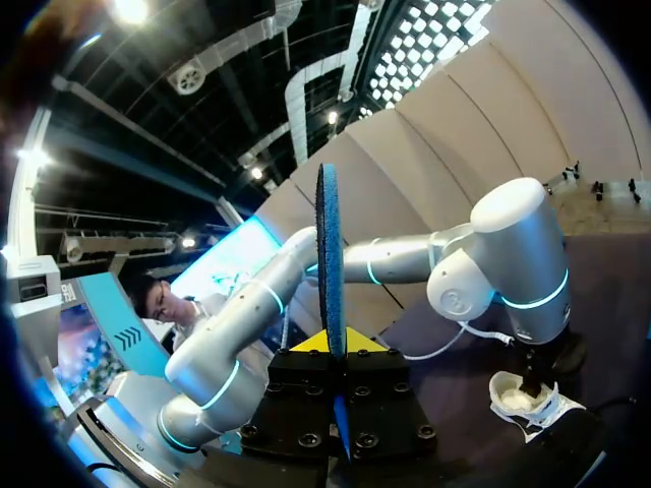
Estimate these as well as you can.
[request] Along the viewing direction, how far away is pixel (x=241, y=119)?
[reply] 4064 mm or so.
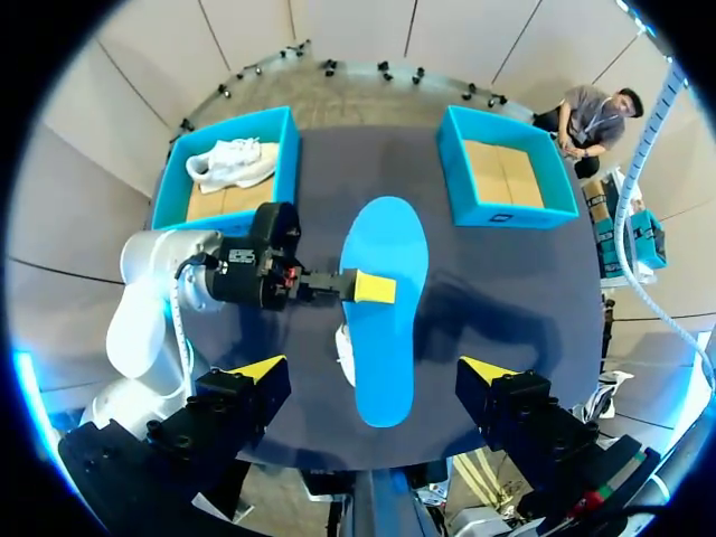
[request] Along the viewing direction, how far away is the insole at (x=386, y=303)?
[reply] 219 mm or so.
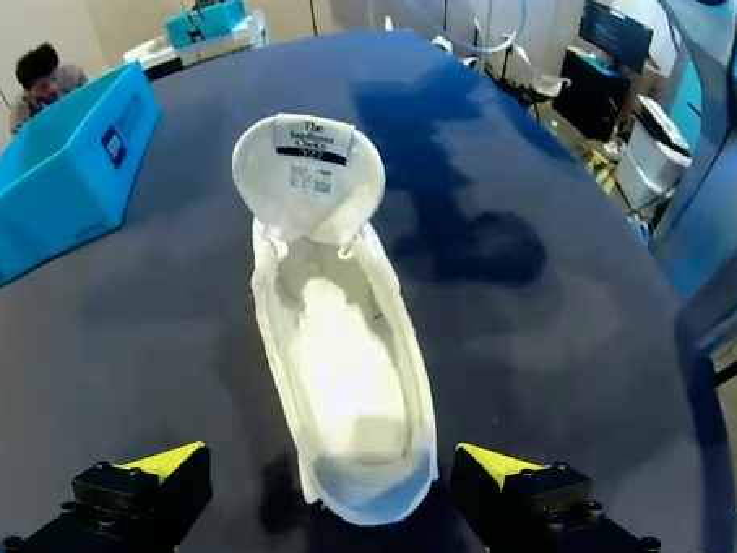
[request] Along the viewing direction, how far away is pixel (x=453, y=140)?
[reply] 435 mm or so.
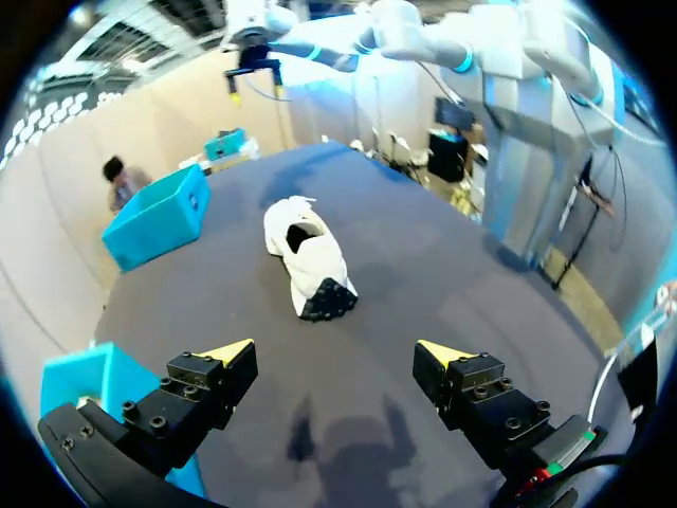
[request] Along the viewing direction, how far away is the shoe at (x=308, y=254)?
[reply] 252 mm or so.
